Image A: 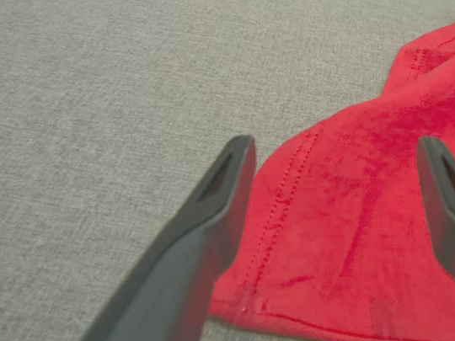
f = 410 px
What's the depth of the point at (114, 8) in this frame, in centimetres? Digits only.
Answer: 28.0
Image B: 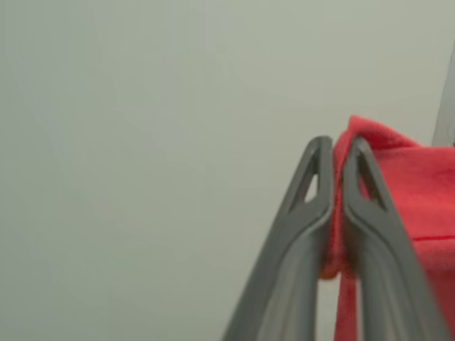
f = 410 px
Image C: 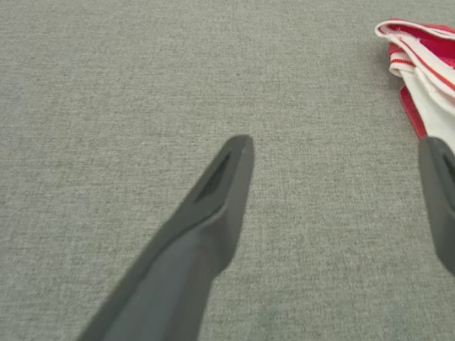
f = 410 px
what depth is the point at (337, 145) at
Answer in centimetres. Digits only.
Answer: 19.9
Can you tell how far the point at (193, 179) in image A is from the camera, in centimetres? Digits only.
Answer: 18.5
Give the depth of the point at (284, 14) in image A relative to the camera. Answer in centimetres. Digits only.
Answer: 27.9
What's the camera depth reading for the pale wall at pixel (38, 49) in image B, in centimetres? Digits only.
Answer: 44.4
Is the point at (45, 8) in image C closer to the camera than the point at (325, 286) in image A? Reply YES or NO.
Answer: NO
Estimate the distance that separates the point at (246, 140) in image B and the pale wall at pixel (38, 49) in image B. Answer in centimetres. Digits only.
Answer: 22.5
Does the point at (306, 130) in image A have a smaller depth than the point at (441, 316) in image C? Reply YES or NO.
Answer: NO
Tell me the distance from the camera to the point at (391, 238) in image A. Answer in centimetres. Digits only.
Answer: 16.4
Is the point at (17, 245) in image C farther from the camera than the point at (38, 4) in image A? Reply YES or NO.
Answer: NO
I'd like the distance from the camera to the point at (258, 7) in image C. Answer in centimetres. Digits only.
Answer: 29.3
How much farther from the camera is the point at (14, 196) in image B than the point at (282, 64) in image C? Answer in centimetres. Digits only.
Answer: 23.8
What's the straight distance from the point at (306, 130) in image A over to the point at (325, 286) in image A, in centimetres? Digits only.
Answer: 7.0
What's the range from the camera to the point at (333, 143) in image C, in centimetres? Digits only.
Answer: 20.0
